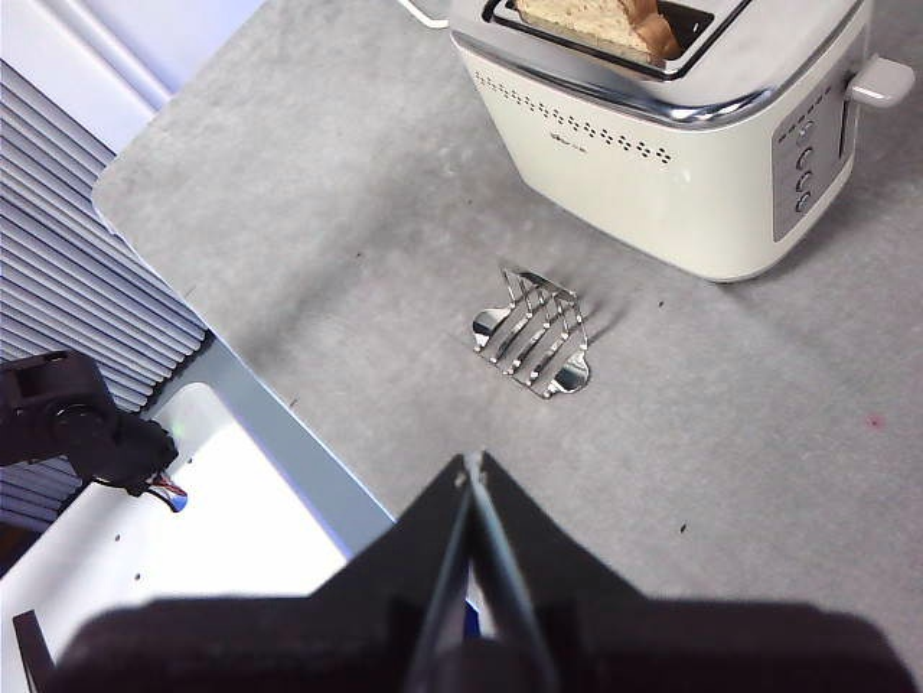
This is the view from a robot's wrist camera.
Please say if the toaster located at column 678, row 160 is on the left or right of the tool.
right
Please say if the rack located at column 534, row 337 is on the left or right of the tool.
right
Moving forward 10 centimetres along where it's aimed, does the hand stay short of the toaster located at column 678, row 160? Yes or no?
yes
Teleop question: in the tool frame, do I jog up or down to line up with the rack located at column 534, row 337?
down
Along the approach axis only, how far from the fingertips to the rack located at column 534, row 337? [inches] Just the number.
15.0
